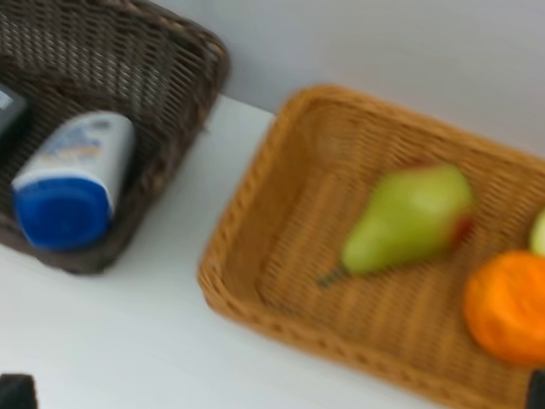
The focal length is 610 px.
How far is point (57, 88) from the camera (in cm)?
48.7
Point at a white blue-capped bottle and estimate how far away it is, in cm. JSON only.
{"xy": [74, 182], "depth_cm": 33.8}
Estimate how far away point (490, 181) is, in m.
0.44
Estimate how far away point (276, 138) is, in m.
0.41
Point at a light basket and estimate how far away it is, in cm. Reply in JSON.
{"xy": [247, 224], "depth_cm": 39.4}
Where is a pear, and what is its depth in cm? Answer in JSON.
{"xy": [408, 217], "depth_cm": 39.1}
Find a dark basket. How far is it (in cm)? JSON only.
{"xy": [186, 82], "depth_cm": 42.8}
